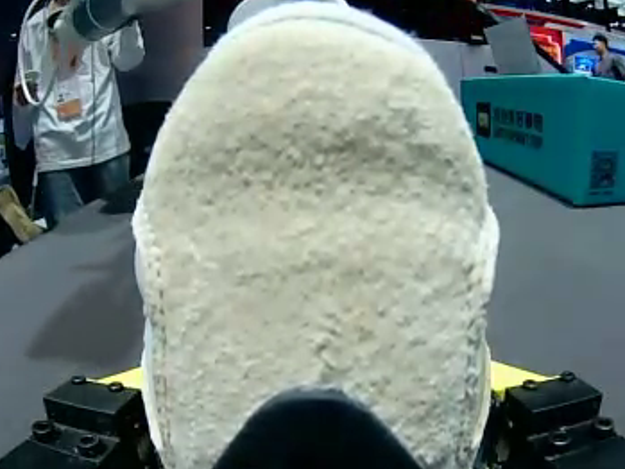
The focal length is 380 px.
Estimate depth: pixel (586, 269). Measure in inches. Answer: 8.4in.
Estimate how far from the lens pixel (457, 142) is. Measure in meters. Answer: About 0.058m from the camera.
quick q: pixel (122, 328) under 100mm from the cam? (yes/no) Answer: no
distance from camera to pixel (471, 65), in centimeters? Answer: It's about 233.3cm away.
